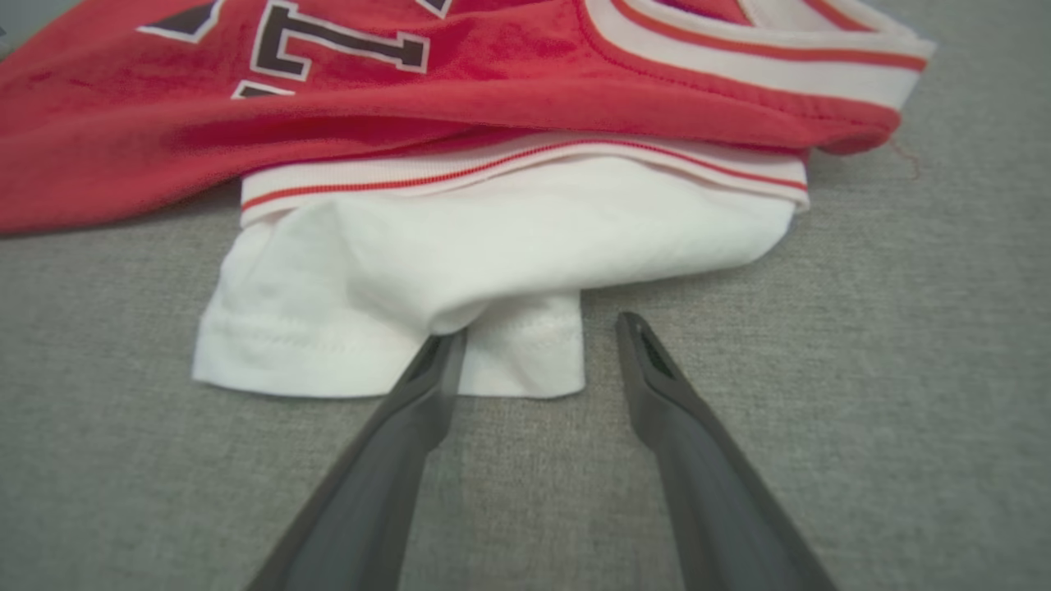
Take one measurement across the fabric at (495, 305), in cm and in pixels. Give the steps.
Actual span ≈ 6.0 cm
Edge pixels: (495, 176), (495, 395)
Apparent span = 395 − 176 = 219 px
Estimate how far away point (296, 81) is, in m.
0.154
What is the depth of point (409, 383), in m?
0.083
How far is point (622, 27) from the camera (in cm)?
13.0
